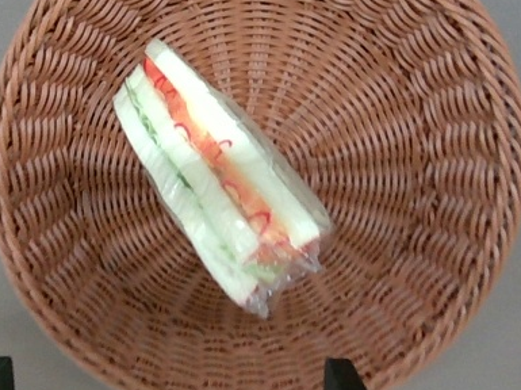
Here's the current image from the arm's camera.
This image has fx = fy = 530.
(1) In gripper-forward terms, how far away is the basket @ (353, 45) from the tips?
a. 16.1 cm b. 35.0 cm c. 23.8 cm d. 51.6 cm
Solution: a
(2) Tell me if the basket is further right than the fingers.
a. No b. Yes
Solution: b
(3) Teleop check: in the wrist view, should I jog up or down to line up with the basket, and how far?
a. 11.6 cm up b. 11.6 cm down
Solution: a
